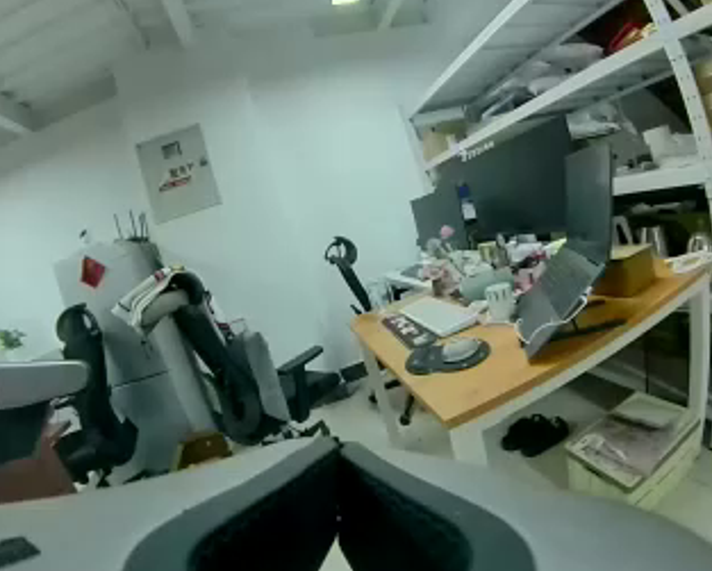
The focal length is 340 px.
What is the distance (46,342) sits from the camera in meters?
2.118

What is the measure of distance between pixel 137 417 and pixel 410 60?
3309mm

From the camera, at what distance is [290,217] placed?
2298 millimetres

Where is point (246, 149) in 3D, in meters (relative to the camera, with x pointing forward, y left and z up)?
(2.156, 0.733, 0.922)

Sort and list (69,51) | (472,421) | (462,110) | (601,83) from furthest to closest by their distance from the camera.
(462,110), (69,51), (601,83), (472,421)

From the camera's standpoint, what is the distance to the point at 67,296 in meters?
1.656

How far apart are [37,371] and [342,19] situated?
3129 mm

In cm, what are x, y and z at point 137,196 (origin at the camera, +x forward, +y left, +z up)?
(217.1, 157.1, 63.4)

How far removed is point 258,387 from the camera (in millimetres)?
1392

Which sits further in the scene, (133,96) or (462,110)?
(462,110)

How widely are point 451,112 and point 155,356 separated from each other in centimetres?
275.6

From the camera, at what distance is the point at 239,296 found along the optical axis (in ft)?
7.336

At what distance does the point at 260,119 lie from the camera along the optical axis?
2179 mm

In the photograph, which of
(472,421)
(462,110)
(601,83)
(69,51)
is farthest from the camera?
(462,110)

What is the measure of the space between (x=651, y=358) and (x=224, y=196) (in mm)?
2549

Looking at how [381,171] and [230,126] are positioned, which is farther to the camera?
[381,171]

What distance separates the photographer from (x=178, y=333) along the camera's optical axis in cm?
217.1

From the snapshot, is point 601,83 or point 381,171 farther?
point 381,171

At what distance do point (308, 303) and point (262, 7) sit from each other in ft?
7.191

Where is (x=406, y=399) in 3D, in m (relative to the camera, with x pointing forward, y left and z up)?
(2.166, -0.325, -0.735)

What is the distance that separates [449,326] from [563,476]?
920 millimetres

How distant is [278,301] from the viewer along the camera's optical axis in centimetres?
231.5

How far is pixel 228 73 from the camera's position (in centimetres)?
206.7
